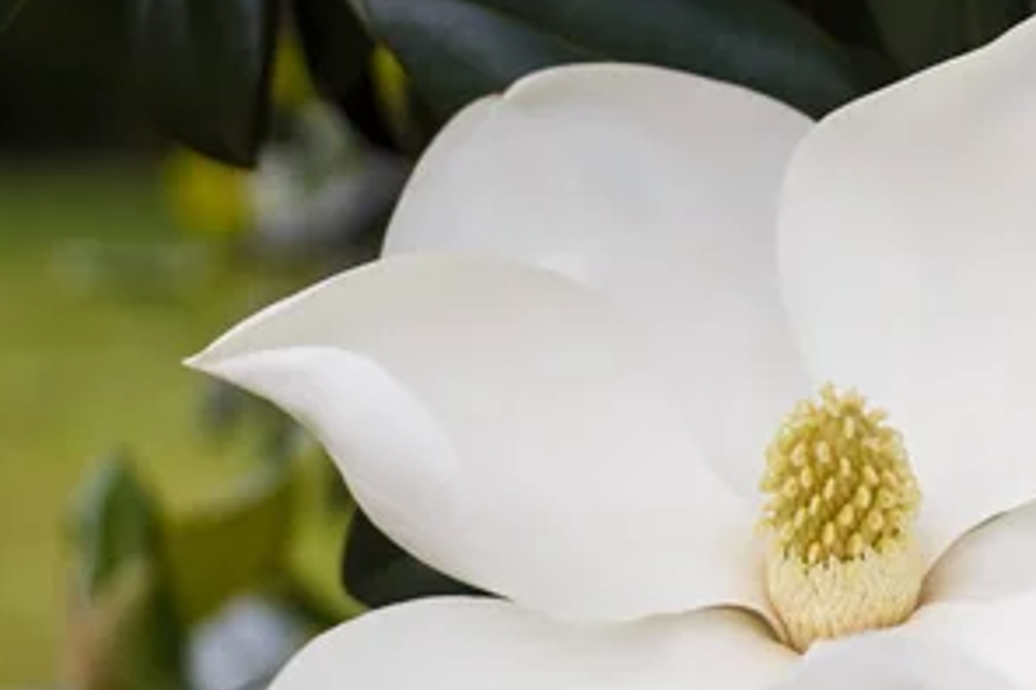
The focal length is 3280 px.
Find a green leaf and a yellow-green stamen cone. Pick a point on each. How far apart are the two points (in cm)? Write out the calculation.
Green leaf: at (582, 12), depth ≈ 59.5 cm
Yellow-green stamen cone: at (838, 520), depth ≈ 52.8 cm
Offset in the image plane ≈ 10.3 cm
Depth offset = 59.5 − 52.8 = 6.7 cm
Total distance = √(offset in the image plane² + depth offset²) = √(10.3² + 6.7²) = 12.3 cm
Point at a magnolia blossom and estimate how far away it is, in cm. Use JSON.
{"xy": [806, 527], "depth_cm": 53.0}
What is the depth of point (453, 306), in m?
0.538
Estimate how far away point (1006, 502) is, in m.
0.546
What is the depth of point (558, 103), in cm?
55.9
